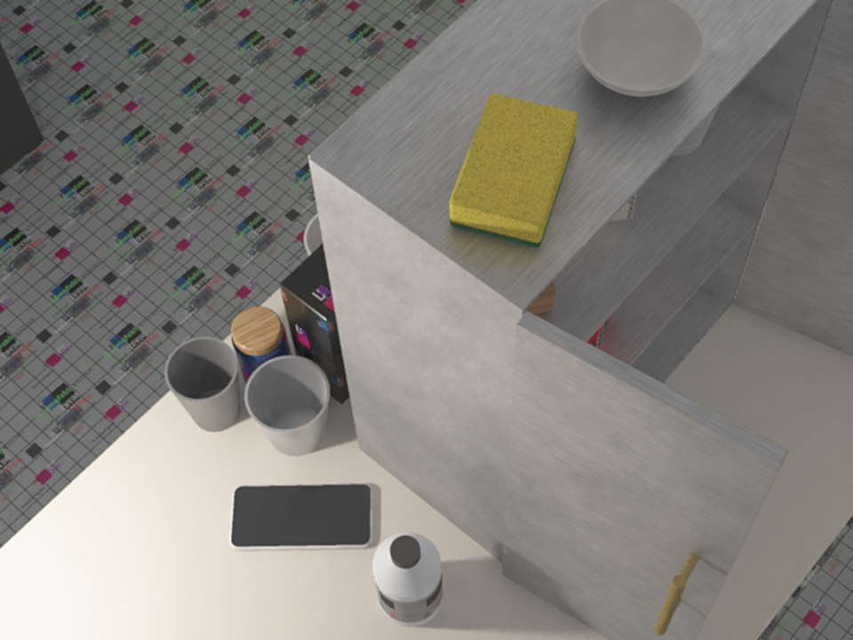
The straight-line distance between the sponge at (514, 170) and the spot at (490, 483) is 0.40 m.
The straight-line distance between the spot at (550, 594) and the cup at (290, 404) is 0.37 m.
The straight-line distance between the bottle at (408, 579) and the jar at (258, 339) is 0.32 m.
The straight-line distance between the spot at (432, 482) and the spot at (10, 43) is 2.03 m.
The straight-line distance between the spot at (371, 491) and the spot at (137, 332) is 1.28 m.
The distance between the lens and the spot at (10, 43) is 3.03 m.
